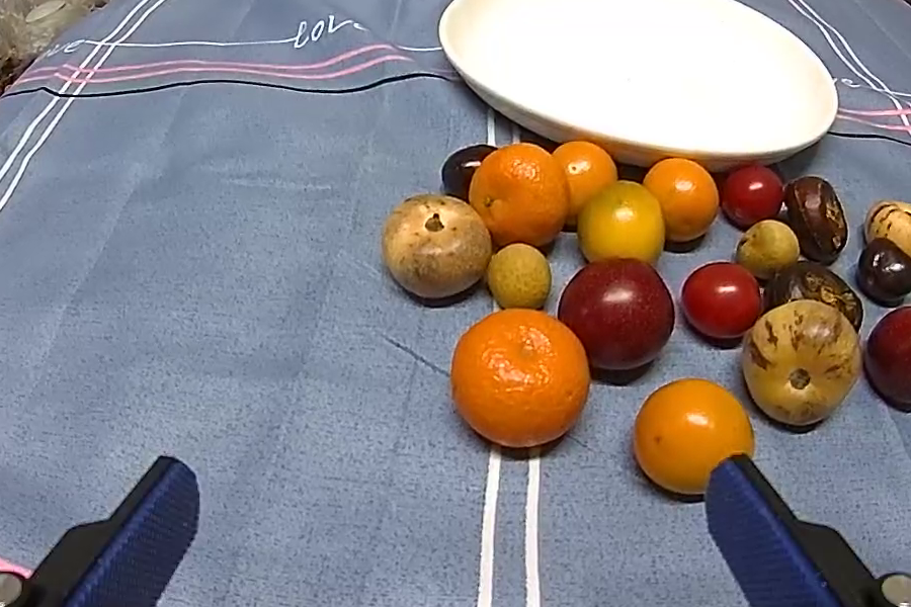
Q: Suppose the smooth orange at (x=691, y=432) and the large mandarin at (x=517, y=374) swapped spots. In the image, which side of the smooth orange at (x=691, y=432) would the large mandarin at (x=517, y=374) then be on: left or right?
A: right
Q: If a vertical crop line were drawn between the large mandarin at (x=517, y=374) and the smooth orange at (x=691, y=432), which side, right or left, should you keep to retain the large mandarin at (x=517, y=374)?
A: left
